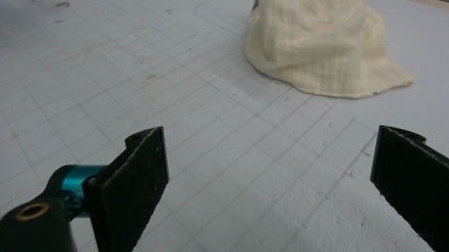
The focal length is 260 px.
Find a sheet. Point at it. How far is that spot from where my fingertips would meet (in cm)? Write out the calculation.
Where the fingertips would meet: pixel (262, 144), depth ≈ 11.2 cm
Sheet: pixel (322, 42), depth ≈ 20.6 cm
Forward = object depth − fingertip depth = 20.6 − 11.2 = 9.4 cm
Right of the fingertips ≈ 5.6 cm
Down from the fingertips ≈ -7.7 cm
Total distance = √(forward² + right² + down²) = √(9.4² + 5.6² + (-7.7)²) = 13.4 cm
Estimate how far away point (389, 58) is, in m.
0.25
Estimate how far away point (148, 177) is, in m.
0.09
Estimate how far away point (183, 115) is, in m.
0.20
